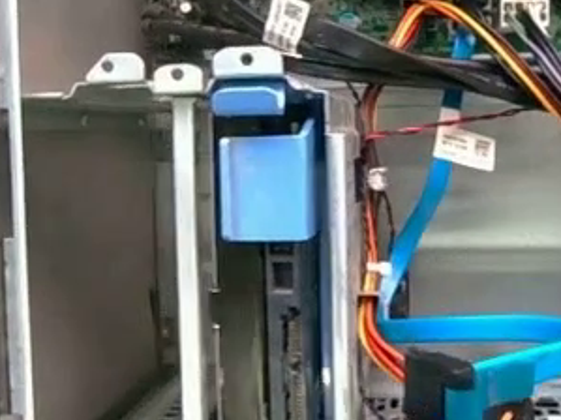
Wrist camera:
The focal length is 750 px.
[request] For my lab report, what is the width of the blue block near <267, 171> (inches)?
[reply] 0.9 inches wide.
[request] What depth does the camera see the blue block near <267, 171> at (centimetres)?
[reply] Looks like 18.5 centimetres.
